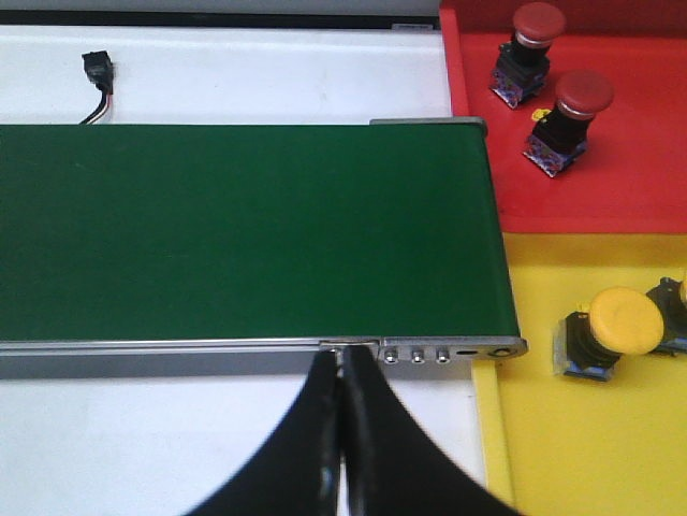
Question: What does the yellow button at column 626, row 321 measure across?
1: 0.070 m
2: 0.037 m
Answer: 2

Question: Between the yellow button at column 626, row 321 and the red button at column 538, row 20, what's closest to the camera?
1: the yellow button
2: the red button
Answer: 1

